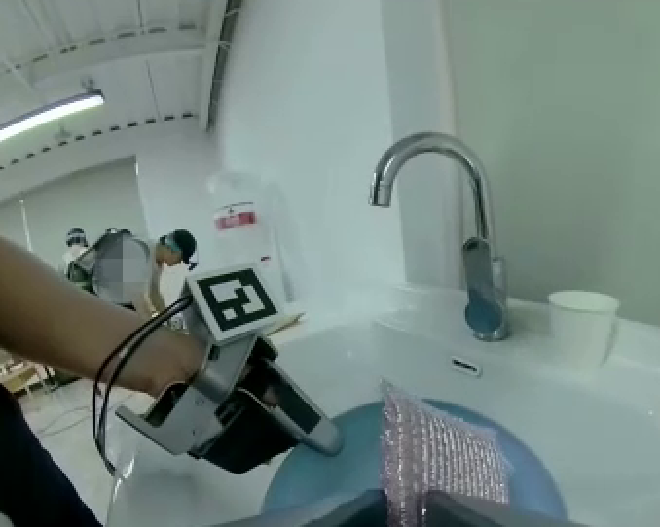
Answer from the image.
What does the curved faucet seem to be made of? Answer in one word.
Metal

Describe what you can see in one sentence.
A pinkish, shiny ribbed item is held above a blue round object in a white sink, with a hand-worn gripper bearing a black-and-white marker on the left and people in the background.

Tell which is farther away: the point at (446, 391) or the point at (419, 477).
the point at (446, 391)

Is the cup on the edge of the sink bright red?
No, the cup is white.

